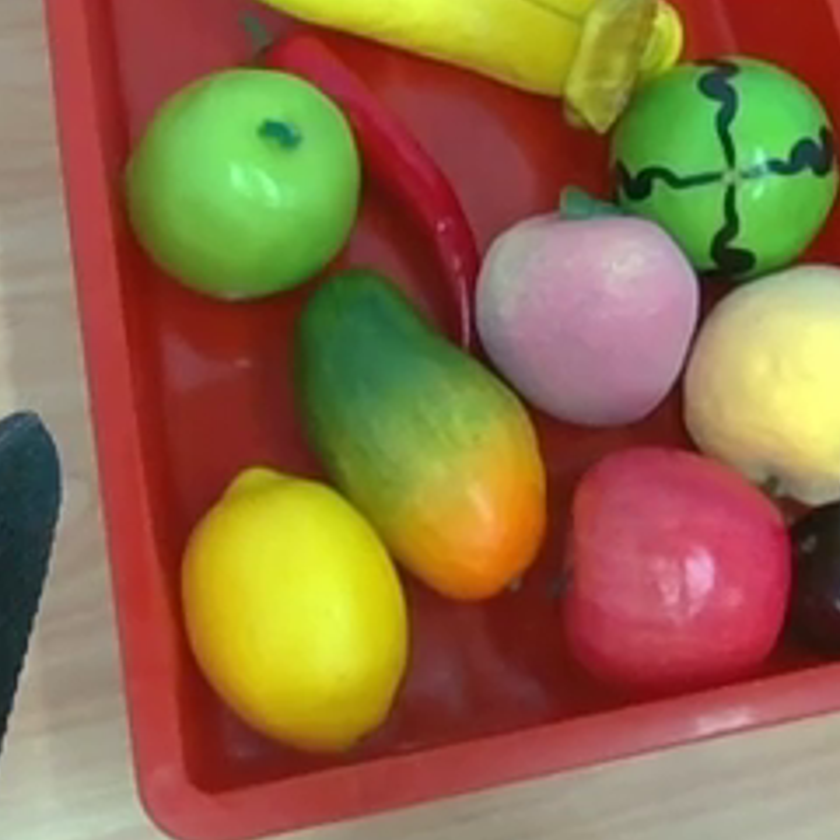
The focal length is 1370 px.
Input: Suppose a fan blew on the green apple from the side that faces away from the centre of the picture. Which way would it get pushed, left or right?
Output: right
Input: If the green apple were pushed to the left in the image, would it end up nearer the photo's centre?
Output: no
